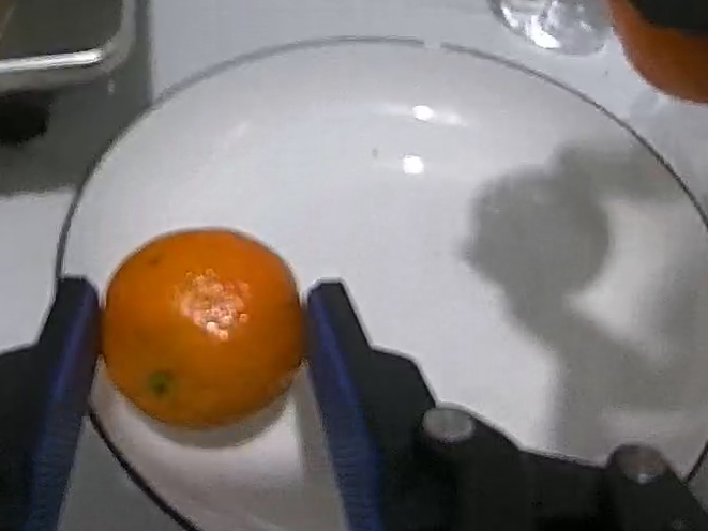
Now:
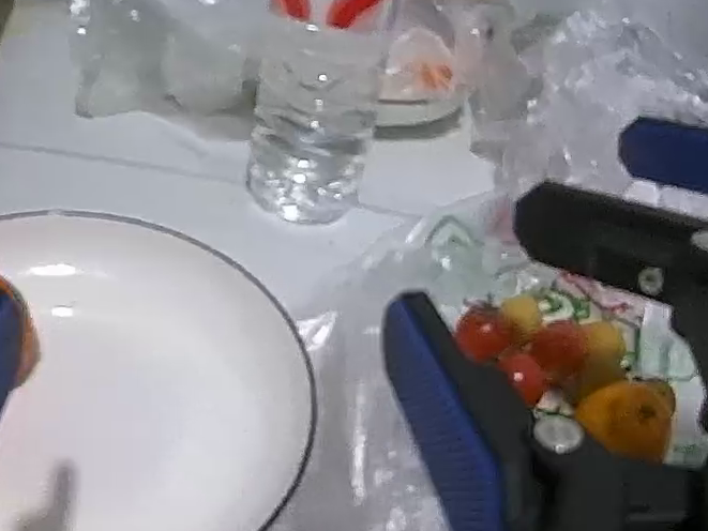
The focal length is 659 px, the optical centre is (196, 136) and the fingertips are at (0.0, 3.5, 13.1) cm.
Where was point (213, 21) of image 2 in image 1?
out of view
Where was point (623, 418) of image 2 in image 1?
out of view
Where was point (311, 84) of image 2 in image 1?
out of view
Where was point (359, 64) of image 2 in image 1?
out of view
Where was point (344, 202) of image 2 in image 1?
[600, 31]
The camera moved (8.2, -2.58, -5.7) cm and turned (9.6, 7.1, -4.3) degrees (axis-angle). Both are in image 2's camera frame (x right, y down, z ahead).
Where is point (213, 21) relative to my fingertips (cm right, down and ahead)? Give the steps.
In image 1: out of view, so can't triangulate
Depth by eye ≈ 35.8 cm
Right of the camera = (x − centre x) × depth ÷ focal length = (213 − 196) × 35.8 ÷ 659 = 0.9 cm
Down from the camera = (y − centre y) × depth ÷ focal length = (21 − 136) × 35.8 ÷ 659 = -6.2 cm
Offset = (right, down, depth) − fingertips = (0.9, -6.2, 35.8) − (0.0, 3.5, 13.1) = (0.9, -9.7, 22.7) cm
Between the fingers? no
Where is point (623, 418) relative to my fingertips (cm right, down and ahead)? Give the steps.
In image 1: out of view, so can't triangulate
Depth by eye ≈ 18.8 cm
Right of the camera ≈ 15.7 cm
Down from the camera ≈ 10.4 cm
Offset = (right, down, depth) − fingertips = (15.7, 10.4, 18.8) − (0.0, 3.5, 13.1) = (15.7, 6.9, 5.7) cm
Between the fingers? no
